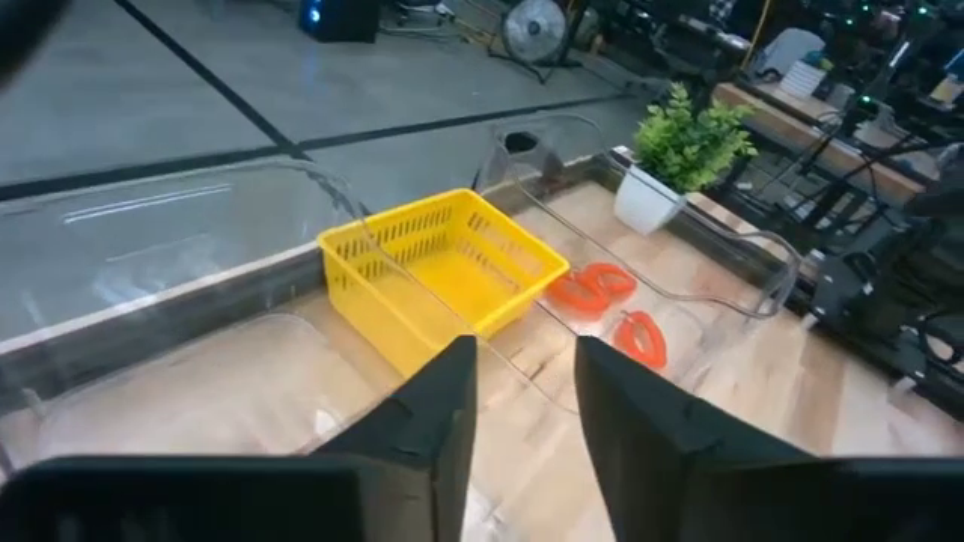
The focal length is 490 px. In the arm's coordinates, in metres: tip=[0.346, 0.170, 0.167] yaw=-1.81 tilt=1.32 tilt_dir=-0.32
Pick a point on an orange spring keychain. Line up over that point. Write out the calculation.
Orange spring keychain: at (637, 321)
Spot straight below the gripper: below the picture
Offset right in the picture ≈ 0.183 m
Offset up in the picture ≈ 0.262 m
Picture right, in the arm's axes = (cos(yaw), sin(yaw)) = (cos(-1.81), sin(-1.81)) = (-0.237, -0.972)
Picture up, in the arm's axes = (-sin(yaw), cos(yaw)) = (0.972, -0.237)
Move = offset right × picture right + offset up × picture up = 0.183 × (-0.237, -0.972) + 0.262 × (0.972, -0.237) = (0.211, -0.240) m
New position = tip + move = (0.346, 0.170) + (0.211, -0.240) = (0.557, -0.070) m
Distance to move = √(0.211² + (-0.240)²) = 0.320 m
Lined up to begin with (within 0.02 m)? 0.320 ≥ 0.02, so no
